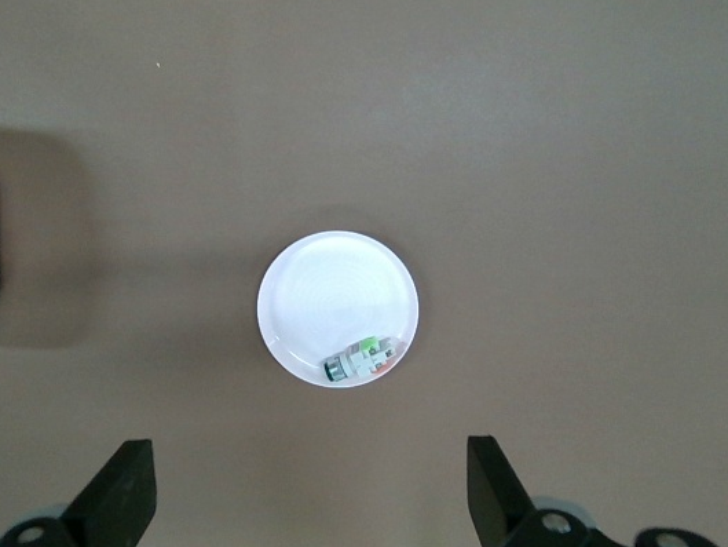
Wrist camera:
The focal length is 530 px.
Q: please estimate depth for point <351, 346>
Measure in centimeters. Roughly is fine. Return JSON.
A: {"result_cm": 63}
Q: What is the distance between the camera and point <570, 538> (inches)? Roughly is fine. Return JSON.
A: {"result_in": 4}
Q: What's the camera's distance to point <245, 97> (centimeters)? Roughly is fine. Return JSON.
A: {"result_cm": 58}
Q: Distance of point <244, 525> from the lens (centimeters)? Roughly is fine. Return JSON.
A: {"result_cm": 68}
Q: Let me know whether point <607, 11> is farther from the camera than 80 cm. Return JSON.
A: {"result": false}
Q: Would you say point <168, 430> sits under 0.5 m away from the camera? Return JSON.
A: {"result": false}
